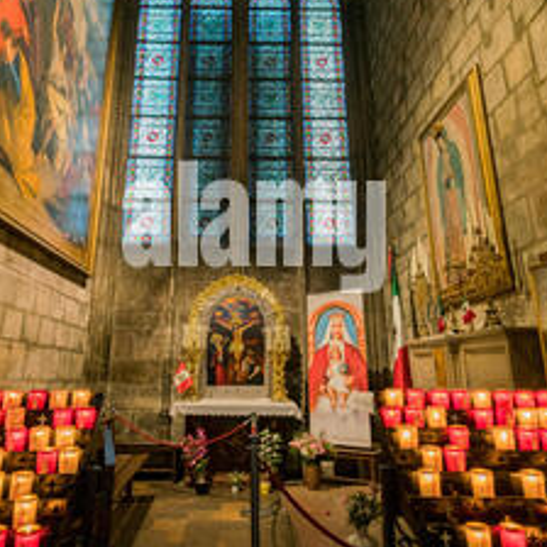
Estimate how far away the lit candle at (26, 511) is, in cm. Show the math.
Edges: (25, 495), (25, 525)
Real size ≈ 11.6 cm
Apparent size = 525 − 495 = 30 px
Focal length ≈ 430 px
Distance = focal length × real size / apparent size = 430 × 11.6 / 30 = 166.3 cm
